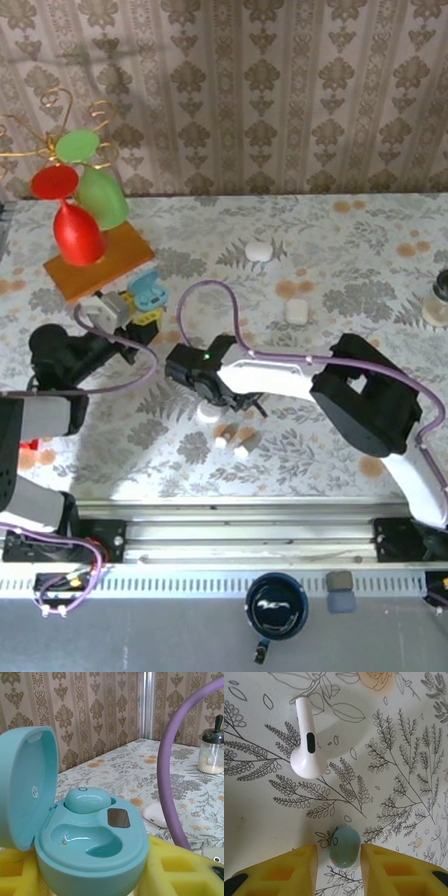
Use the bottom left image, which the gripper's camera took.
Q1. wondering how long the seated earbud near <87, 799> is
A1. The real-world length of the seated earbud near <87, 799> comes to approximately 2.0 cm.

Q2. For the log: distance between the seated earbud near <87, 799> and the empty socket near <83, 837>?
A2. Measured in 3D, the distance from the seated earbud near <87, 799> to the empty socket near <83, 837> is 1.7 cm.

